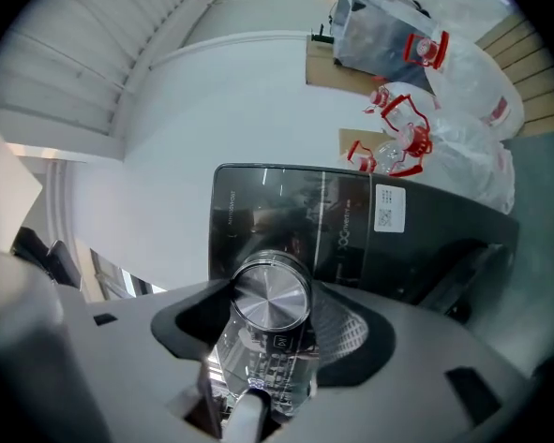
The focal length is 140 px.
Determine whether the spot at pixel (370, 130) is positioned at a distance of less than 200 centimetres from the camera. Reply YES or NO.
YES

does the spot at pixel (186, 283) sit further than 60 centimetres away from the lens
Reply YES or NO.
YES

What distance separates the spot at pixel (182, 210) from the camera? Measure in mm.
946 millimetres

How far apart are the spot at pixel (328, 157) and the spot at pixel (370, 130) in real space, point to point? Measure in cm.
38.8 centimetres

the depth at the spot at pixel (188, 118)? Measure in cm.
83.9 centimetres

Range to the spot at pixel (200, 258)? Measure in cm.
99.2 centimetres

